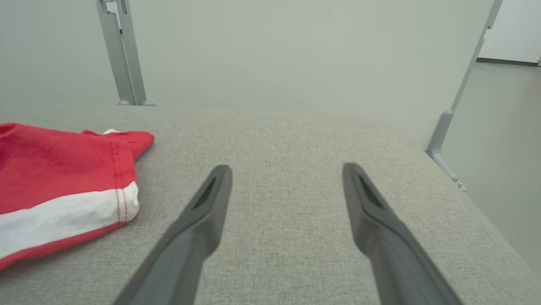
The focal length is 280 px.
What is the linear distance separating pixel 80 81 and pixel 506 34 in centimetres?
386.0

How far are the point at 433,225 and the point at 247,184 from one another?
0.200m

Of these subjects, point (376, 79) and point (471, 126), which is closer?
point (376, 79)

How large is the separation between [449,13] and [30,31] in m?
1.106

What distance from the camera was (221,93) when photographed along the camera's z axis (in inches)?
32.17

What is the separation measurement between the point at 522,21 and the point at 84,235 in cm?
406.1

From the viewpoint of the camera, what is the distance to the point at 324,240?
25.5 centimetres

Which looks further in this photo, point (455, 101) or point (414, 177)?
point (455, 101)

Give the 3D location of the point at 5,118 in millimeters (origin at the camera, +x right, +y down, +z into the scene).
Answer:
(-382, -49, 397)

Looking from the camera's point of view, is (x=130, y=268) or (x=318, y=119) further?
(x=318, y=119)

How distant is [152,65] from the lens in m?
0.761

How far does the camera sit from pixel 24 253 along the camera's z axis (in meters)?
0.200

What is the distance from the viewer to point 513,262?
0.258m

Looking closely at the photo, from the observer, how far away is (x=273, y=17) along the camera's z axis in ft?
2.353

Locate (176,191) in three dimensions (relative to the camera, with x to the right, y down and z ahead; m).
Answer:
(-0.097, 0.041, 0.290)

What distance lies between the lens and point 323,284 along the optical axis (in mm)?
220

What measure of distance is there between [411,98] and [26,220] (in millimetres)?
945

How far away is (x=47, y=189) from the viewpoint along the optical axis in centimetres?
23.8

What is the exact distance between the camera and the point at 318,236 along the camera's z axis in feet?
0.845

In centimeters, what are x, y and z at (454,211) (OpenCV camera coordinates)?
(20.8, 6.7, 30.8)

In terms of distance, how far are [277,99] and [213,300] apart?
27.26 inches

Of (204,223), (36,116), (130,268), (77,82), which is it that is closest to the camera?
(204,223)

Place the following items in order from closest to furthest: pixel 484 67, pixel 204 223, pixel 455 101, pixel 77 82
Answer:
pixel 204 223 → pixel 77 82 → pixel 455 101 → pixel 484 67
